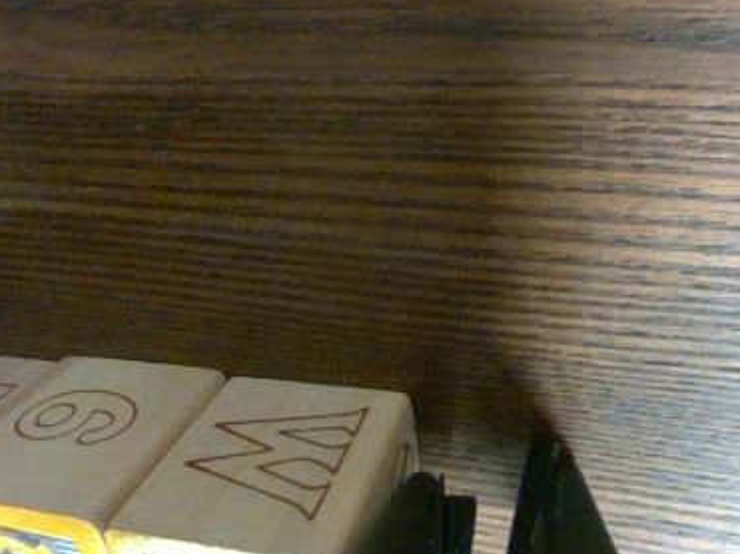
the spot at x=366, y=379 distance from lens:
9.7cm
more distant of the spot at x=671, y=46 / the spot at x=585, y=423:
the spot at x=585, y=423
the spot at x=198, y=60 z-depth:
8.2cm
